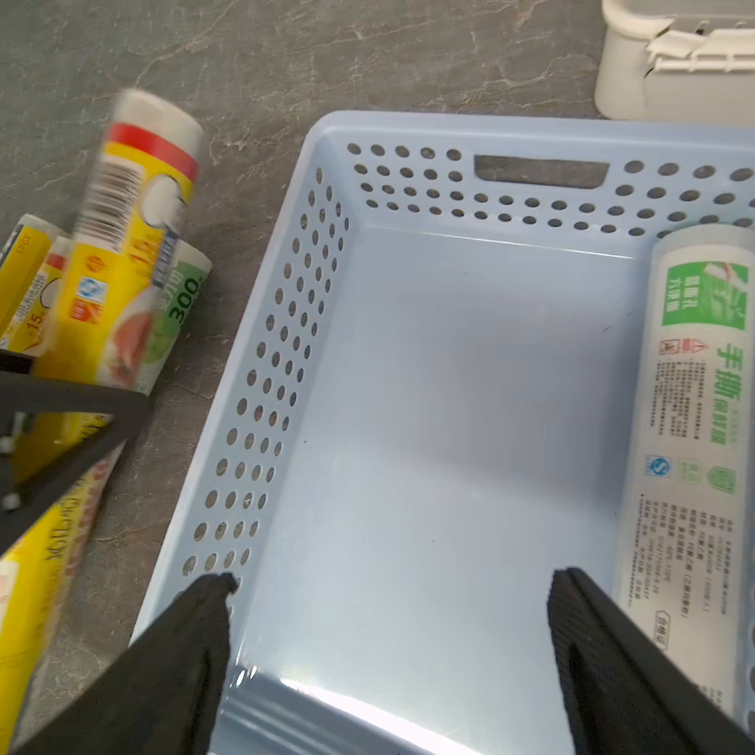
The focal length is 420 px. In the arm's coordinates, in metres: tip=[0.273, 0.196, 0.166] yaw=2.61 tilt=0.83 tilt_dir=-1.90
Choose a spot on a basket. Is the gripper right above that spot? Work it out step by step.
Basket: at (409, 465)
Spot straight below the gripper: (448, 562)
Gap right in the image ≈ -0.022 m
Gap up in the image ≈ 0.051 m
Image right, in the arm's axes = (cos(yaw), sin(yaw)) = (cos(2.61), sin(2.61)) = (-0.862, 0.507)
Image up, in the arm's axes = (-sin(yaw), cos(yaw)) = (-0.507, -0.862)
Move = gap right × image right + gap up × image up = -0.022 × (-0.862, 0.507) + 0.051 × (-0.507, -0.862) = (-0.007, -0.055) m
Goal = tip + move = (0.273, 0.196) + (-0.007, -0.055) = (0.266, 0.141) m
Distance to move = √((-0.007)² + (-0.055)²) = 0.055 m
Lined up (within 0.02 m)? 0.055 ≥ 0.02, so no
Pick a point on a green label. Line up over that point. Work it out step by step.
Green label: at (706, 287)
Spot straight below the gripper: (448, 562)
Gap right in the image ≈ 0.133 m
Gap up in the image ≈ 0.119 m
Image right, in the arm's axes = (cos(yaw), sin(yaw)) = (cos(2.61), sin(2.61)) = (-0.862, 0.507)
Image up, in the arm's axes = (-sin(yaw), cos(yaw)) = (-0.507, -0.862)
Move = gap right × image right + gap up × image up = 0.133 × (-0.862, 0.507) + 0.119 × (-0.507, -0.862) = (-0.175, -0.035) m
Goal = tip + move = (0.273, 0.196) + (-0.175, -0.035) = (0.098, 0.161) m
Distance to move = √((-0.175)² + (-0.035)²) = 0.178 m
Lined up already (within 0.02 m)? 0.178 ≥ 0.02, so no
